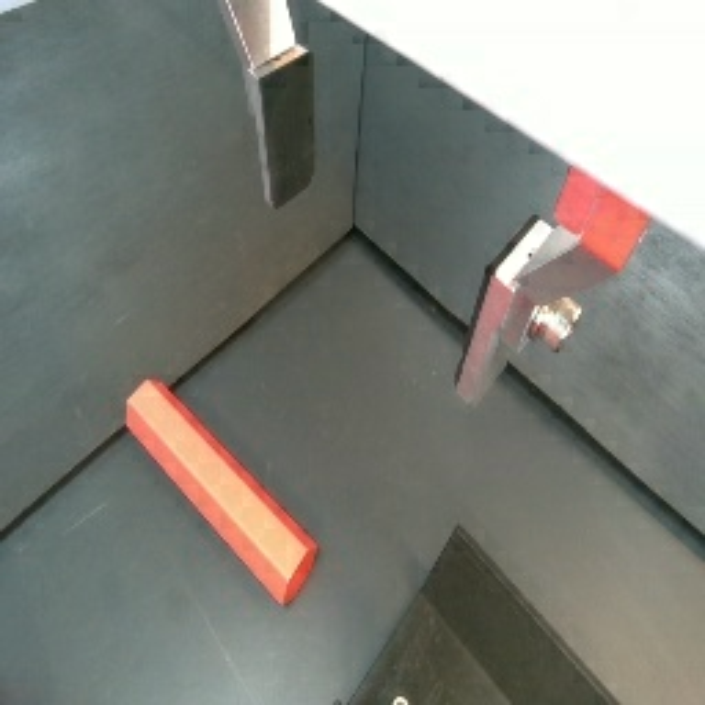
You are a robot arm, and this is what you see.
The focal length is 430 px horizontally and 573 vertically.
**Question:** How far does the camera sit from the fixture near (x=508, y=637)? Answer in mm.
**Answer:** 235 mm

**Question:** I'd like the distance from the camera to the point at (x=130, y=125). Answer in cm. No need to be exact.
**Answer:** 31 cm

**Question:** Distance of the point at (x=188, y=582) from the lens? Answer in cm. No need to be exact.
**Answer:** 27 cm

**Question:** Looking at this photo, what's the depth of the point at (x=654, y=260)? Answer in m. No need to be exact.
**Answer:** 0.29 m

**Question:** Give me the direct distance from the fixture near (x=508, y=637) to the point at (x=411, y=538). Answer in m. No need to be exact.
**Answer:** 0.07 m

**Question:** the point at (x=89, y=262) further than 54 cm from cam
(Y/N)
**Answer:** N

